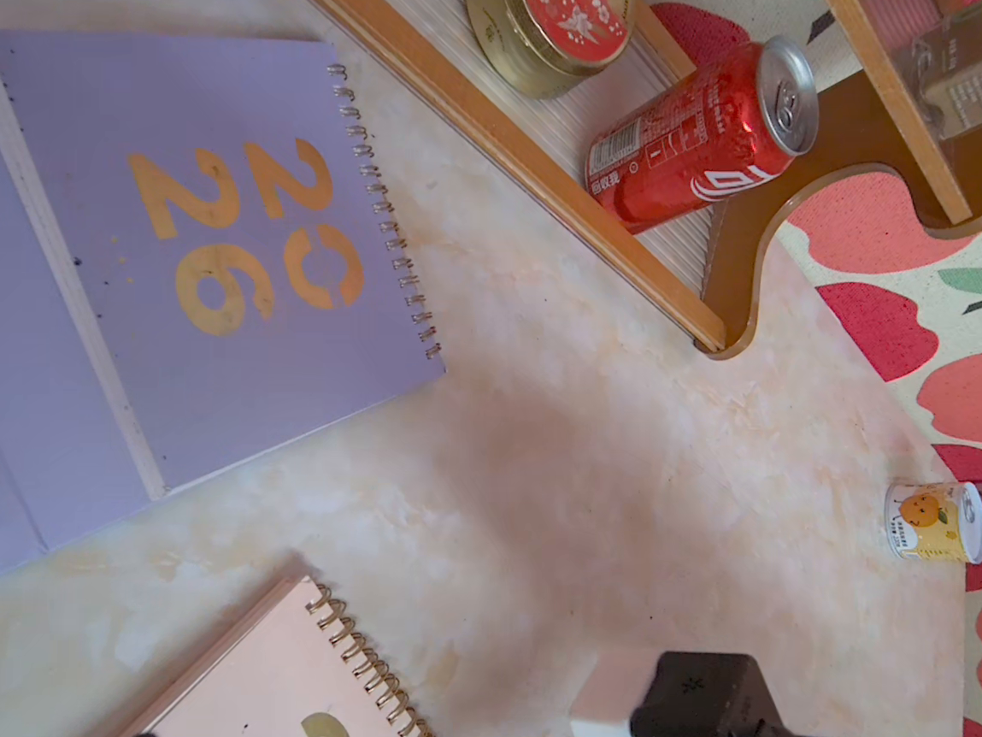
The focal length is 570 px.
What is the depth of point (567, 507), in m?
0.333
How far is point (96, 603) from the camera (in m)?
0.197
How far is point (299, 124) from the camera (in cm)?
24.8
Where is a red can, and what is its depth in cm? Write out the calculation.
Location: (725, 130)
Opposite edges: (676, 85), (733, 193)
Span in the image = √((733 - 676)² + (193 - 85)²) = 122 px
Physical span ≈ 6.2 cm
Depth = focal length · physical span / span in the image = 570 · 6.2 / 122 = 29.0 cm
